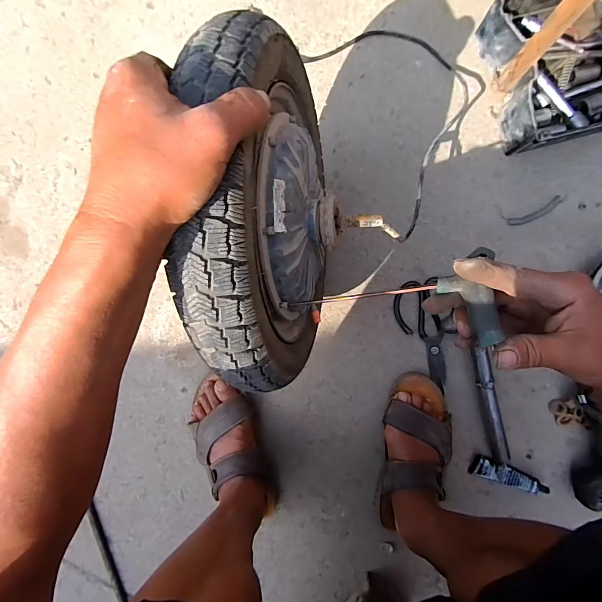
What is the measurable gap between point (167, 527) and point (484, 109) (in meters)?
0.862

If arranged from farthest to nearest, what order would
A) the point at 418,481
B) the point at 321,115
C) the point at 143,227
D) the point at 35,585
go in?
the point at 321,115
the point at 418,481
the point at 35,585
the point at 143,227

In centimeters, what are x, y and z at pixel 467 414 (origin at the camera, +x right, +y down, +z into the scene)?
(27.4, 18.7, 55.5)

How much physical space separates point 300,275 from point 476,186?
37.5 centimetres

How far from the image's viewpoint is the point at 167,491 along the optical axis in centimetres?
58.0

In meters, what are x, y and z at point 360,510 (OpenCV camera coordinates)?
(0.100, 0.350, 0.568)

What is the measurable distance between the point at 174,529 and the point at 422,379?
0.487 metres

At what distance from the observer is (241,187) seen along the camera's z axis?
0.218 m

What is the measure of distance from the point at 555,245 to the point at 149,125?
1.967 feet

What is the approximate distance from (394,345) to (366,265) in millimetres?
141

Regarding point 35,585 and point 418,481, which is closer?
point 35,585

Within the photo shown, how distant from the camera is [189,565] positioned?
309mm

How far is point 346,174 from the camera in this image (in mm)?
554

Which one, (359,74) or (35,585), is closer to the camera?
(35,585)

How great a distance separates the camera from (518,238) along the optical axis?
1.757 feet

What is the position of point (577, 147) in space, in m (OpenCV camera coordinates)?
(0.430, -0.239, 0.521)

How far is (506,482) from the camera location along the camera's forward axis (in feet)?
1.767

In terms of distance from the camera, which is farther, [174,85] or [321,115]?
[321,115]

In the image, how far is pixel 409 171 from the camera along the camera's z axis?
542 millimetres

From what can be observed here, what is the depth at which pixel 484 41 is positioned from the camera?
50.0 cm

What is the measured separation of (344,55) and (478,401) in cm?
59.1

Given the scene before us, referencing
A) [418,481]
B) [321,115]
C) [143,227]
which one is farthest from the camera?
[321,115]

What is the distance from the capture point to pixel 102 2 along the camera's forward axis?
54.2 cm
